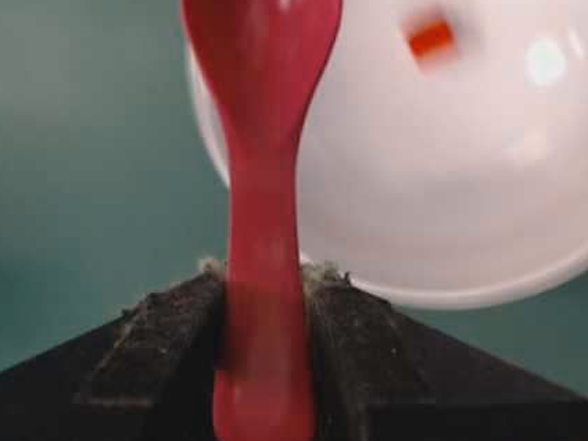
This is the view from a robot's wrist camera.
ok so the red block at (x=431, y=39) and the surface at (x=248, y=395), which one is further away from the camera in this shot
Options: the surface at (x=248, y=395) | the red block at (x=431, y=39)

the red block at (x=431, y=39)

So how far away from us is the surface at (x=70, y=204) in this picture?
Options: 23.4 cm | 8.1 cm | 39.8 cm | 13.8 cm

39.8 cm

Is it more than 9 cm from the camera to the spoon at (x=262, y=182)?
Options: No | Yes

Yes

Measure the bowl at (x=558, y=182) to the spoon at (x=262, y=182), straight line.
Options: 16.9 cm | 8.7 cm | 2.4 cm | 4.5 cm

16.9 cm

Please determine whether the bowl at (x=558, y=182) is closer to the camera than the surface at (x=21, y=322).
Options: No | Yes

Yes

